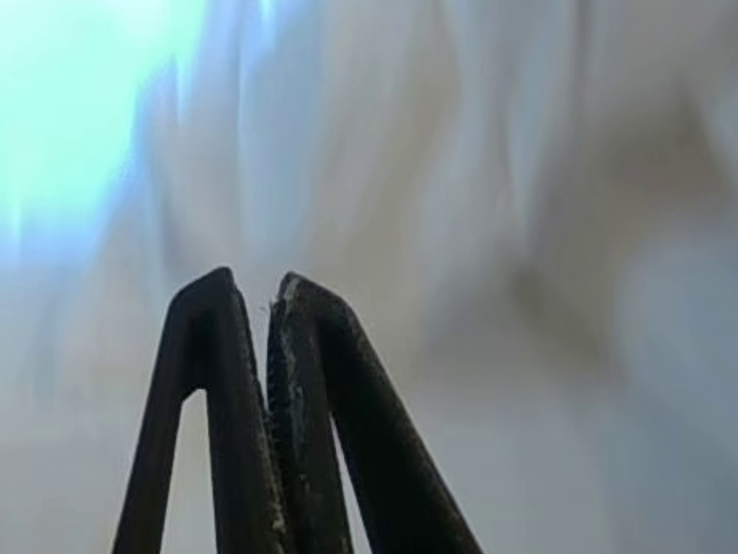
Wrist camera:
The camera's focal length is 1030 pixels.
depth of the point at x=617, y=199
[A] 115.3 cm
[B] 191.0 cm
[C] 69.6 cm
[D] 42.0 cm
[D] 42.0 cm
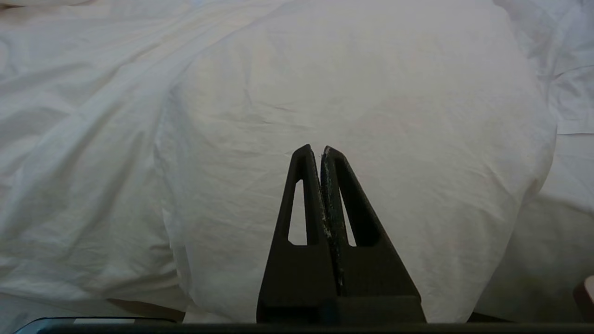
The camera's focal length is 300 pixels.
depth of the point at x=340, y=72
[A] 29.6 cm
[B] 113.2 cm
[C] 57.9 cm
[A] 29.6 cm
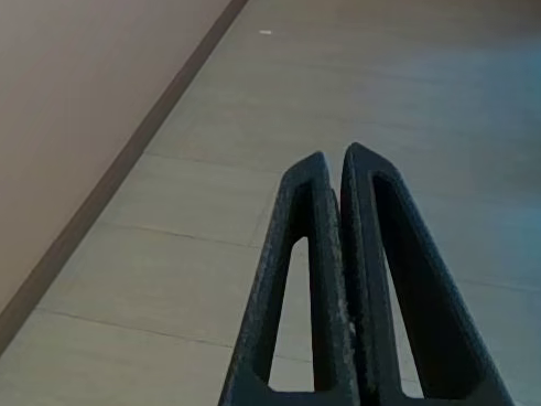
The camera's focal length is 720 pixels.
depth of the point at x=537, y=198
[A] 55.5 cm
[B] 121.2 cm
[B] 121.2 cm
